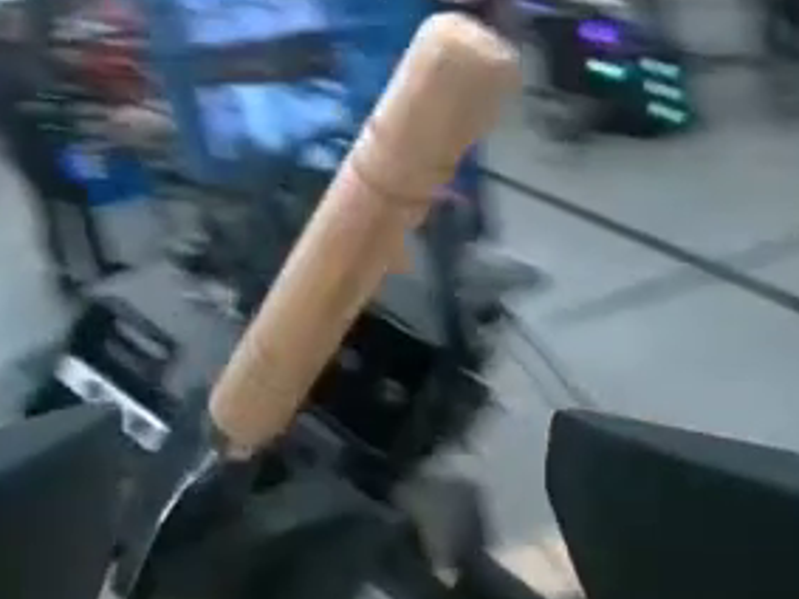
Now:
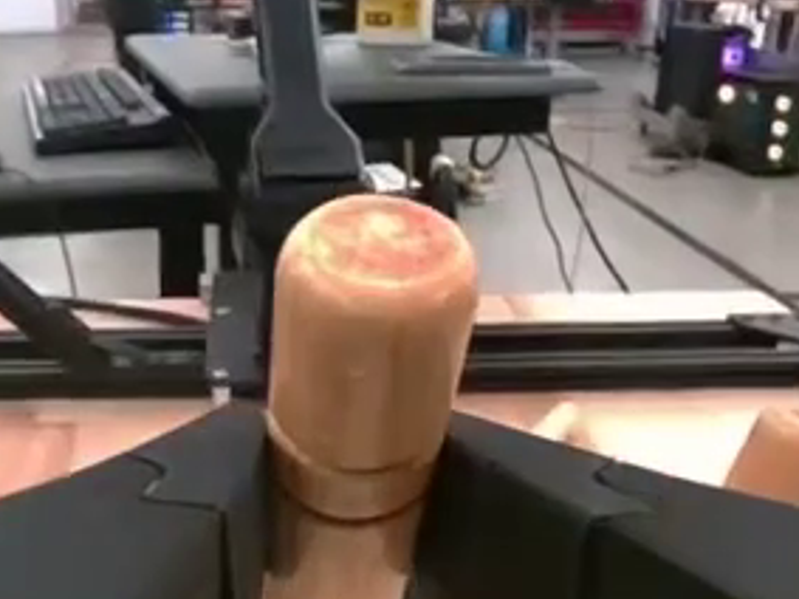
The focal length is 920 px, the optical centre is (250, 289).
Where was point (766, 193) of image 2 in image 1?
[674, 152]
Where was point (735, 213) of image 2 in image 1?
[652, 181]
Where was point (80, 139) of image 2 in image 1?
hidden
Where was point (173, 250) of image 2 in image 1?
hidden
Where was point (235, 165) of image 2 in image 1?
hidden
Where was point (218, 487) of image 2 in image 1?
on the gripper
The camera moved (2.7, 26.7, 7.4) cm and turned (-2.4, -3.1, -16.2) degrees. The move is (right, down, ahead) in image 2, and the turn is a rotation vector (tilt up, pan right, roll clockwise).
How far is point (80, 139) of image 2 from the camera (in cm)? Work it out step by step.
Same point in image 1: hidden, so can't triangulate
Depth by eye: about 100.7 cm
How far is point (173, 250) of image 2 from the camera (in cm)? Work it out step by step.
Same point in image 1: hidden, so can't triangulate
Depth by eye: about 97.0 cm
